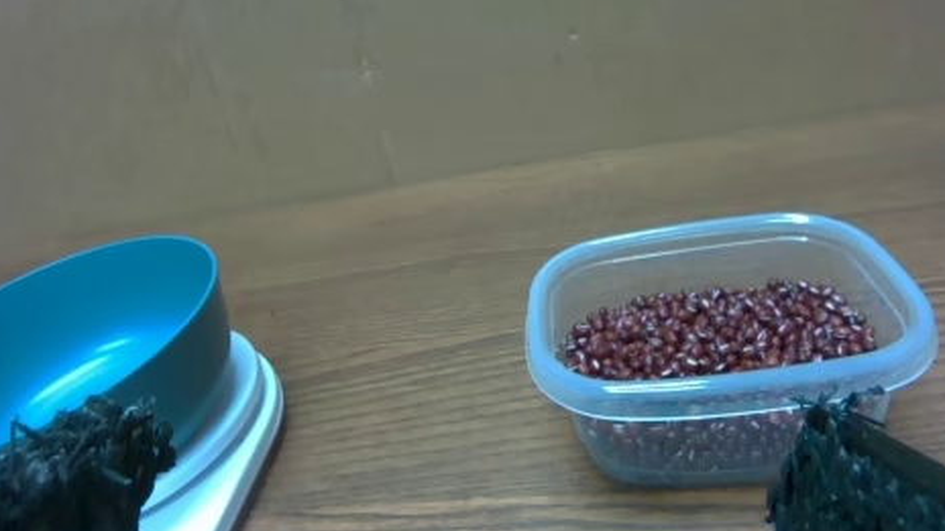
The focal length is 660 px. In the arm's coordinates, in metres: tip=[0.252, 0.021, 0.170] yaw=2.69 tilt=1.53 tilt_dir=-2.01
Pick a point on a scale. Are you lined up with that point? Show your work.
Scale: pixel (229, 430)
Where the gripper would land, going straight down: below the image
Error right in the image ~ -0.158 m
Error up in the image ~ 0.169 m
Image right, in the arm's axes = (cos(yaw), sin(yaw)) = (cos(2.69), sin(2.69)) = (-0.900, 0.436)
Image up, in the arm's axes = (-sin(yaw), cos(yaw)) = (-0.436, -0.900)
Move = error right * image right + error up * image up = -0.158 * (-0.900, 0.436) + 0.169 * (-0.436, -0.900) = (0.069, -0.221) m
Target = tip + move = (0.252, 0.021) + (0.069, -0.221) = (0.321, -0.200) m
Distance to move = sqrt(0.069**2 + (-0.221)**2) = 0.232 m
Lined up (within 0.02 m)? 0.232 >= 0.02, so no
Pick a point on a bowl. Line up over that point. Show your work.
Bowl: pixel (35, 355)
Where the gripper would land, going straight down: below the image
Error right in the image ~ -0.284 m
Error up in the image ~ 0.222 m
Image right, in the arm's axes = (cos(yaw), sin(yaw)) = (cos(2.69), sin(2.69)) = (-0.900, 0.436)
Image up, in the arm's axes = (-sin(yaw), cos(yaw)) = (-0.436, -0.900)
Move = error right * image right + error up * image up = -0.284 * (-0.900, 0.436) + 0.222 * (-0.436, -0.900) = (0.159, -0.324) m
Target = tip + move = (0.252, 0.021) + (0.159, -0.324) = (0.411, -0.303) m
Distance to move = sqrt(0.159**2 + (-0.324)**2) = 0.361 m
Already lined up (within 0.02 m)? 0.361 >= 0.02, so no
